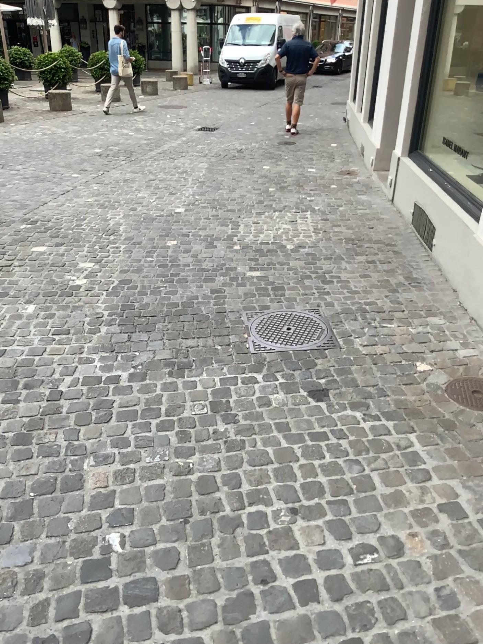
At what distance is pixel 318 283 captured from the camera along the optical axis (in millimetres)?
3864

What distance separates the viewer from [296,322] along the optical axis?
3.35 metres

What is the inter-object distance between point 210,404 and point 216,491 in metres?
0.57

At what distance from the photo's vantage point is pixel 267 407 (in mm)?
2579

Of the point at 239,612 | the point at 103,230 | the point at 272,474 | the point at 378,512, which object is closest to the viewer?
the point at 239,612

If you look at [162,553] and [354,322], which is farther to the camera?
[354,322]

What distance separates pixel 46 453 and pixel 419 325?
2215mm

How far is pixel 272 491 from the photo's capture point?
2087 mm

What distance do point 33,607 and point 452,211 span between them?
3.51m

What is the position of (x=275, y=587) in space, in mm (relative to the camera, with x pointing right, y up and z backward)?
(106, -831, -1724)

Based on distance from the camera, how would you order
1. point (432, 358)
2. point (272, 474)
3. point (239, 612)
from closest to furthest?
point (239, 612)
point (272, 474)
point (432, 358)

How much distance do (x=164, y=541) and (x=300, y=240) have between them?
127 inches

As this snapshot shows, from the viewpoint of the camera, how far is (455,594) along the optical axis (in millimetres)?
1699

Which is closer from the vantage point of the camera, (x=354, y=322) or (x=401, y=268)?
(x=354, y=322)

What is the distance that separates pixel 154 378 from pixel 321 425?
0.89 metres

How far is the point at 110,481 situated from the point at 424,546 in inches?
46.1

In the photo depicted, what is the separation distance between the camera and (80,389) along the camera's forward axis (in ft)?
8.90

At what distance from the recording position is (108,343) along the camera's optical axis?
313 cm

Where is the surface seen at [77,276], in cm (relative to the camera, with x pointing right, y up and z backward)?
(-120, 33, -398)

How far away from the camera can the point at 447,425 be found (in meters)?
2.46

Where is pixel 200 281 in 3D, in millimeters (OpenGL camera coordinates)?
(-293, 292, -3913)

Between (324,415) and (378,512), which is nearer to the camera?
(378,512)

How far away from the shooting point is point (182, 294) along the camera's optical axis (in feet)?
12.2
